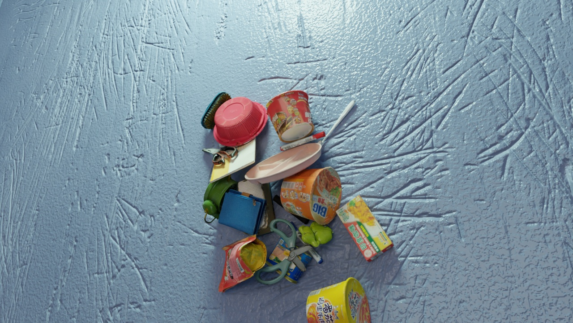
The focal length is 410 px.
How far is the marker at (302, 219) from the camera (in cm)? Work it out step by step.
Edge pixels: (273, 196), (308, 222)
Actual size parallel to the image plane ≈ 12.3 cm
Size in pixels = sqrt((308 - 273)^2 + (222 - 196)^2) = 44 px
Distance = focal length * actual size / size in pixels = 410 * 12.3 / 44 = 114.6 cm
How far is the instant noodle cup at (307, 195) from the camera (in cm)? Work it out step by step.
Edge pixels: (279, 194), (341, 194)
Actual size parallel to the image plane ≈ 16.5 cm
Size in pixels = 341 - 279 = 62 px
Distance = focal length * actual size / size in pixels = 410 * 16.5 / 62 = 109.1 cm
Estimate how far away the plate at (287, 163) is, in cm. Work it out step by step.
Edge pixels: (244, 177), (321, 146)
Actual size parallel to the image plane ≈ 23.1 cm
Size in pixels = sqrt((321 - 244)^2 + (177 - 146)^2) = 83 px
Distance = focal length * actual size / size in pixels = 410 * 23.1 / 83 = 114.1 cm
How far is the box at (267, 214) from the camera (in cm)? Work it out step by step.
Edge pixels: (244, 179), (269, 232)
Actual size parallel to the image plane ≈ 17.0 cm
Size in pixels = sqrt((269 - 244)^2 + (232 - 179)^2) = 59 px
Distance = focal length * actual size / size in pixels = 410 * 17.0 / 59 = 118.1 cm
